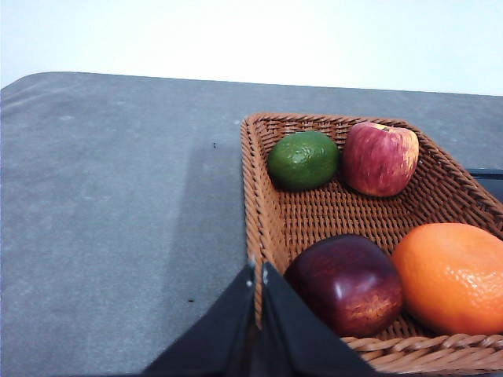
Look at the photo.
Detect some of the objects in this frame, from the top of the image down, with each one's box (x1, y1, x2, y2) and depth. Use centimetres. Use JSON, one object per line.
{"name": "brown wicker basket", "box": [241, 113, 503, 374], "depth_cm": 30.2}
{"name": "red apple", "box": [342, 122, 419, 197], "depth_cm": 33.0}
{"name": "orange fruit", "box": [392, 223, 503, 335], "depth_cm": 20.7}
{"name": "red apple", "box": [285, 235, 402, 337], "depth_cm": 19.3}

